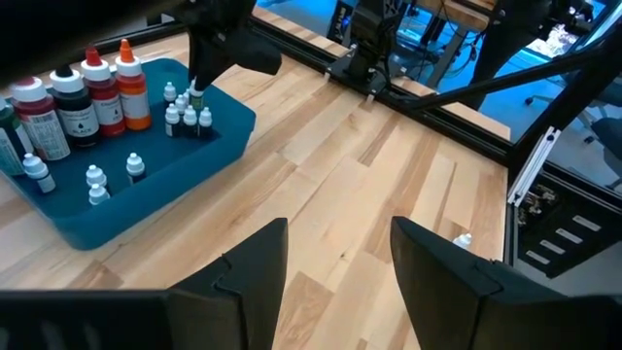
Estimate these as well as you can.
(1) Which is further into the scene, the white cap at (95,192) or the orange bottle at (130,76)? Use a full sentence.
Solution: Between the white cap at (95,192) and the orange bottle at (130,76), the object deeper in the scene is the orange bottle.
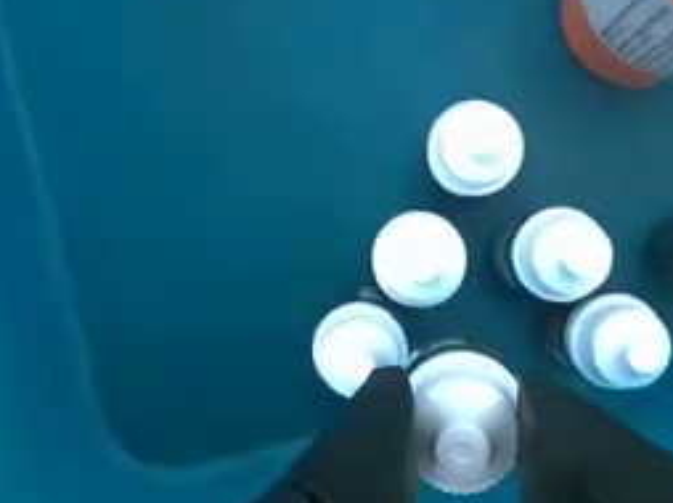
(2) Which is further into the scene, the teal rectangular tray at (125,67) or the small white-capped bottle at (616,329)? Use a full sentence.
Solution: Between the teal rectangular tray at (125,67) and the small white-capped bottle at (616,329), the object deeper in the scene is the teal rectangular tray.
